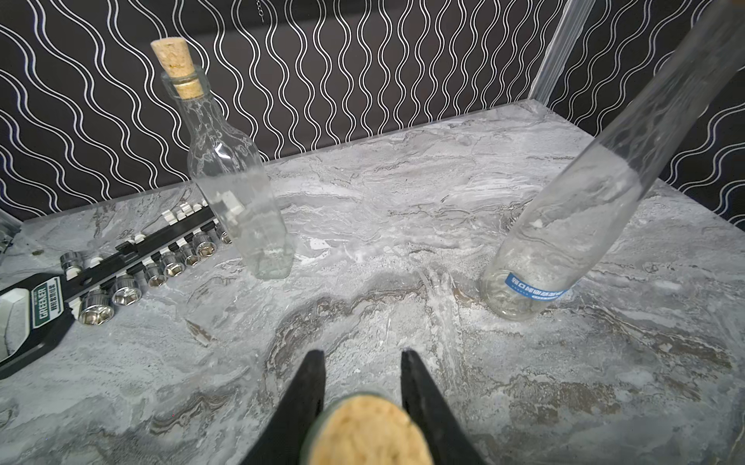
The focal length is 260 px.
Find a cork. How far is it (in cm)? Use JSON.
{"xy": [172, 49], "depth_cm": 18.6}
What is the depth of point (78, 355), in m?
0.317
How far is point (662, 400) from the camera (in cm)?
28.0
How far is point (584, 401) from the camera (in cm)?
28.1
